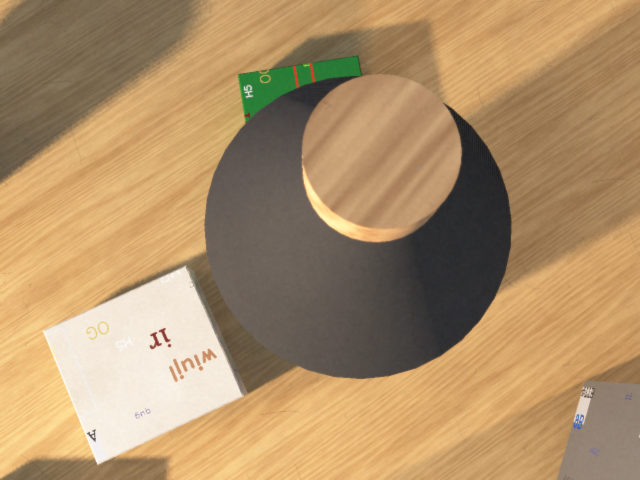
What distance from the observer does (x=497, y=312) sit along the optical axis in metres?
0.455

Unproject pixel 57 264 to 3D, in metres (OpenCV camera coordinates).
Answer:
(-0.152, 0.014, 0.457)

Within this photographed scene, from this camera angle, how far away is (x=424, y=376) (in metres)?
0.449

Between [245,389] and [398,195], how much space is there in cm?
31.5

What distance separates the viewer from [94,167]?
0.466m

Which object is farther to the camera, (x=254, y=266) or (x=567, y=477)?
(x=567, y=477)

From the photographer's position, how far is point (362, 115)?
0.149 metres

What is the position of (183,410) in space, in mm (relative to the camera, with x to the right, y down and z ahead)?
(-72, 90, 418)

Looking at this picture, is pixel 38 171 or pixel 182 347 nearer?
pixel 182 347

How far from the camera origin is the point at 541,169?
0.468 metres

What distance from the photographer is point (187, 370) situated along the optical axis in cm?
42.1

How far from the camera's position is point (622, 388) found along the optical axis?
39.2cm

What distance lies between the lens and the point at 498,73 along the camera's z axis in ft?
1.563

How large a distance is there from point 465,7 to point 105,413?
0.316 metres

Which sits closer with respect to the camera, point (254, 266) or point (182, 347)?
point (254, 266)

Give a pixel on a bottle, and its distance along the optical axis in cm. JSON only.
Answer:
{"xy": [357, 226], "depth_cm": 14.7}

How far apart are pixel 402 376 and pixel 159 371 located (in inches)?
5.34

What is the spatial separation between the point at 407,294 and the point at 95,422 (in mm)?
281
